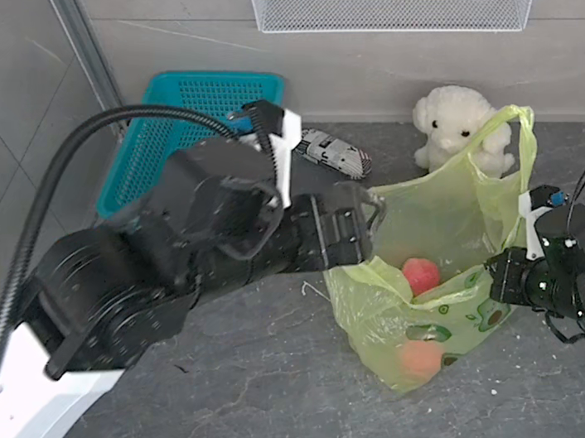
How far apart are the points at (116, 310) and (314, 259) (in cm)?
17.3
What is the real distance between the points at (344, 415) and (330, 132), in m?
0.54
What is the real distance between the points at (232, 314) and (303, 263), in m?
0.52
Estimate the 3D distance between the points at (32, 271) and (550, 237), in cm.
45.7
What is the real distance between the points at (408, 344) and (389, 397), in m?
0.13
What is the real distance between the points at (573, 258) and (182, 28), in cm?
81.6
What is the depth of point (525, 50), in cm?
114.7
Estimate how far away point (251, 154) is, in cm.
41.2
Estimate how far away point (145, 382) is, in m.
0.90
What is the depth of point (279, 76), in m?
1.20
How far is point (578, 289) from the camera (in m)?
0.61
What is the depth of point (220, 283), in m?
0.43
